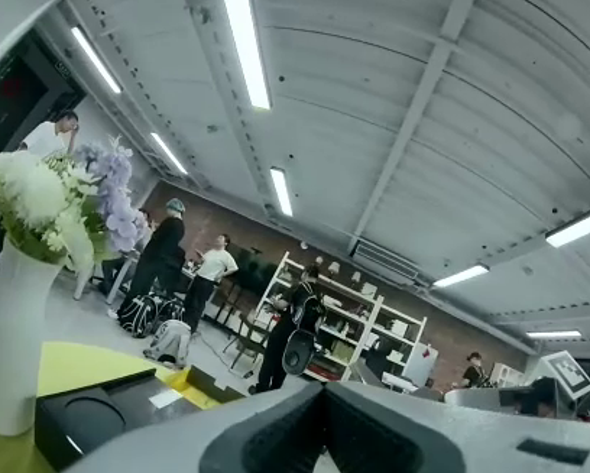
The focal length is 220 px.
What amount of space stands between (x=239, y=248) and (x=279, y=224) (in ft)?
3.293

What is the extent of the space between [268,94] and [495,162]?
2151 millimetres

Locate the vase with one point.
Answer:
[6,343]

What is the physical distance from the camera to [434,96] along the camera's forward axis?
1465mm

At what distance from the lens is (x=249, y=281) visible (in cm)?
439.6

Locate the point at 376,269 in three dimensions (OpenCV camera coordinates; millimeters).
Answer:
(1721, 675, 4367)

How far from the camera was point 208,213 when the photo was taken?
198.51 inches

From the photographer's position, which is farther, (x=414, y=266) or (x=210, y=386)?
(x=414, y=266)

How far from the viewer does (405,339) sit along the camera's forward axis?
3678 mm

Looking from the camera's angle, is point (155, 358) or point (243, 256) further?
point (243, 256)

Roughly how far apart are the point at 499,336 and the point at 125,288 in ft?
24.371

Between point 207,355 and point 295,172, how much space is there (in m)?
3.042

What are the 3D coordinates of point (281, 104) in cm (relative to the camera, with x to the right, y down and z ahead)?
(-18.0, -154.0, 244.5)

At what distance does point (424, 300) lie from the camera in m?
4.153

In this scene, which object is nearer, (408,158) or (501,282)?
(408,158)

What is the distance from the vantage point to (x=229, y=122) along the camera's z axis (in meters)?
2.783

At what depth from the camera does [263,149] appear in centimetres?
342.2

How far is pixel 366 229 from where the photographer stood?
13.006ft
